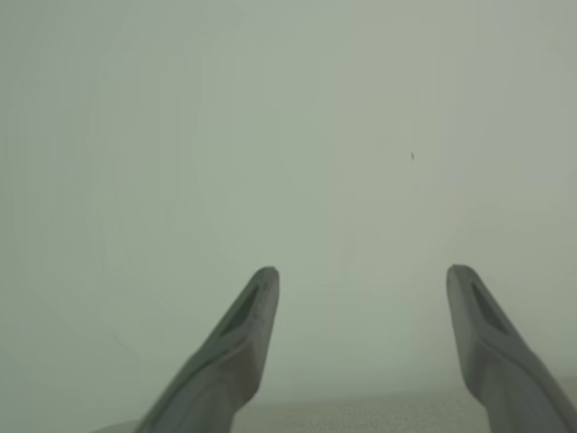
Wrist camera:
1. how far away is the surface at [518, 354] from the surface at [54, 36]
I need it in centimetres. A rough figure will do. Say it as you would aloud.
Sixty centimetres
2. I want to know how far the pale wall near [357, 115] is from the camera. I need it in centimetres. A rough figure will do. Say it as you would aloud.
Fifty-one centimetres
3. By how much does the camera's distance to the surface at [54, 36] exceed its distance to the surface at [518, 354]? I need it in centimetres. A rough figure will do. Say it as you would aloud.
Forty-six centimetres
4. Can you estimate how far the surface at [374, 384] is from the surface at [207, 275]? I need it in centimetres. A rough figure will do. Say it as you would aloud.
Twenty-eight centimetres
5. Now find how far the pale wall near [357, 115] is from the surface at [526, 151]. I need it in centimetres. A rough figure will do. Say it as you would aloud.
Twenty-two centimetres
